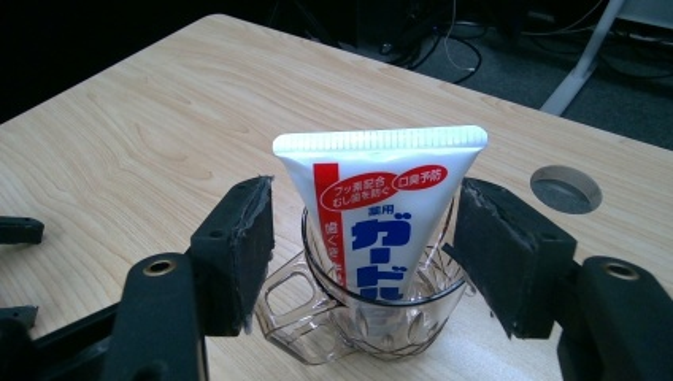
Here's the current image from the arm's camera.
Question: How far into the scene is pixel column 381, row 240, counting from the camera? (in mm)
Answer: 116 mm.

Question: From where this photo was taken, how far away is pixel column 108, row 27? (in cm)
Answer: 70.9 cm.

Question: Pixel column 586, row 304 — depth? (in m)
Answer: 0.061 m.

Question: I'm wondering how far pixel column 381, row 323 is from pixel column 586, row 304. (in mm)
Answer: 92 mm.

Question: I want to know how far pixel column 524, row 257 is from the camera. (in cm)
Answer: 7.2 cm.

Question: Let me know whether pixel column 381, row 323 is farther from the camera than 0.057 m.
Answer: Yep.

